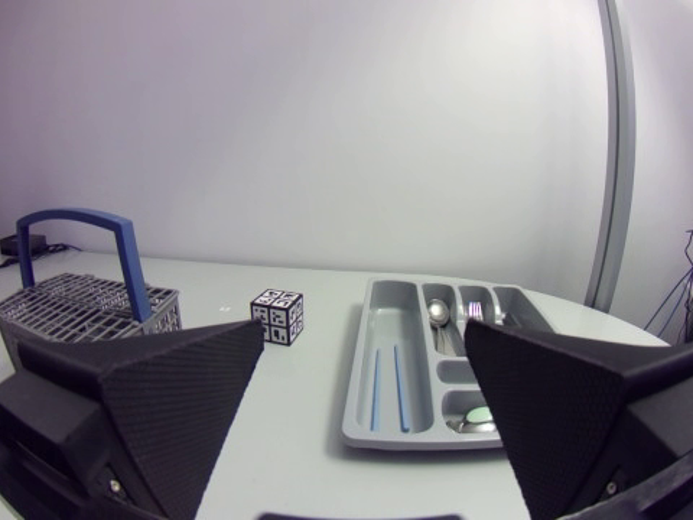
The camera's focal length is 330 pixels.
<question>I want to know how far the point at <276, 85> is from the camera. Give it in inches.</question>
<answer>27.7 in</answer>
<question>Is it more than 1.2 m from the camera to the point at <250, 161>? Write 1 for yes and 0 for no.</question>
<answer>0</answer>
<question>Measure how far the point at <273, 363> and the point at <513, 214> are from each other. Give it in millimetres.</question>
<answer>689 mm</answer>
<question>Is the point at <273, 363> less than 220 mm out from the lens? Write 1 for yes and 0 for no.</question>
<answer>0</answer>
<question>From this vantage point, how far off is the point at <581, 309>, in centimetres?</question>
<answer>56.7 cm</answer>
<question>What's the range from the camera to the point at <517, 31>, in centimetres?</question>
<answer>62.6 cm</answer>
